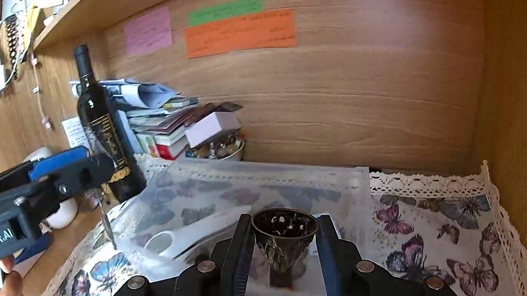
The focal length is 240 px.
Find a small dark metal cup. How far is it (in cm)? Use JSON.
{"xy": [284, 231], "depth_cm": 11.3}
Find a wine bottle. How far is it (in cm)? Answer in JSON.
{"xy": [127, 182], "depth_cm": 34.6}
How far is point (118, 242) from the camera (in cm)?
26.2
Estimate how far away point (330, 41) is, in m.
0.311
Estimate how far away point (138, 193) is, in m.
0.368
